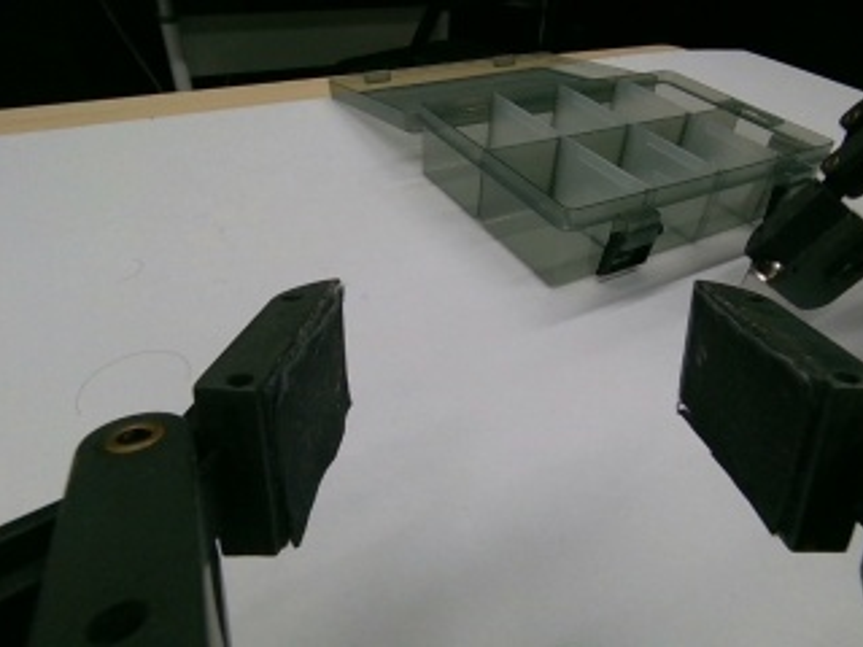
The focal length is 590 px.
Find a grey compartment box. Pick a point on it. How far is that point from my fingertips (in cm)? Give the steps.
Where the fingertips would meet: at (506, 298), depth ≈ 10.8 cm
Grey compartment box: at (608, 165), depth ≈ 28.3 cm
Forward = object depth - fingertip depth = 28.3 - 10.8 = 17.5 cm
Right of the fingertips ≈ 5.7 cm
Down from the fingertips ≈ -7.2 cm
Straight-line distance = √(forward² + right² + down²) = √(17.5² + 5.7² + (-7.2)²) = 19.8 cm
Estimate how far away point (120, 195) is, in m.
0.300
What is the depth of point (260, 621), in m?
0.150
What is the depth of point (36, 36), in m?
1.274
